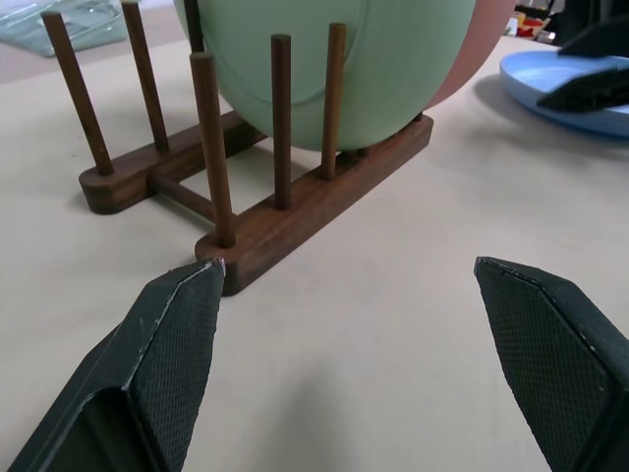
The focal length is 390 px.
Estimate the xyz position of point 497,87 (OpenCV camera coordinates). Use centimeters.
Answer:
(19.6, -16.2, 41.4)

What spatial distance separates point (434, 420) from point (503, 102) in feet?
1.141

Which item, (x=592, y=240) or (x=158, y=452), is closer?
(x=158, y=452)

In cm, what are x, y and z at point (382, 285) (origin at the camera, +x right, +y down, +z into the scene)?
(3.2, 2.2, 18.3)

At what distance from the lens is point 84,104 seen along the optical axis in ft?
0.634

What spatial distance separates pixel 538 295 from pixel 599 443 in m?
0.026

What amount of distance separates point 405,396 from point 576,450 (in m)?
0.079

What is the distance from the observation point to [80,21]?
0.474 metres

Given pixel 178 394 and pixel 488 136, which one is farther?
pixel 488 136

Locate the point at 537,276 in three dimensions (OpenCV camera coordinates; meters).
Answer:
(0.046, 0.008, 0.079)

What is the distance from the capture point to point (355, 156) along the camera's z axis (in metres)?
0.245

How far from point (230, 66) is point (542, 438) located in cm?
22.9

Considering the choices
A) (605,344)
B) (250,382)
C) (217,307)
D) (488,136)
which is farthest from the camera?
(488,136)

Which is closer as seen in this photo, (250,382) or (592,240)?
(250,382)

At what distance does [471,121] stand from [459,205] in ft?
0.460

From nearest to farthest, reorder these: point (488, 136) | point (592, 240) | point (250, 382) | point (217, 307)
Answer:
point (217, 307) → point (250, 382) → point (592, 240) → point (488, 136)

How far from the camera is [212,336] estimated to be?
0.307 feet

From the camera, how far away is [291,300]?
0.173 m

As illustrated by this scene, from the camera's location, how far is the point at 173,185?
22.1 centimetres

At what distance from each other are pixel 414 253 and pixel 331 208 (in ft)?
0.167

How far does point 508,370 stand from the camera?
0.088 m

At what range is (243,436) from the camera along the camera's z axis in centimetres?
12.5

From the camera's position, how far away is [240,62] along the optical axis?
0.223 m
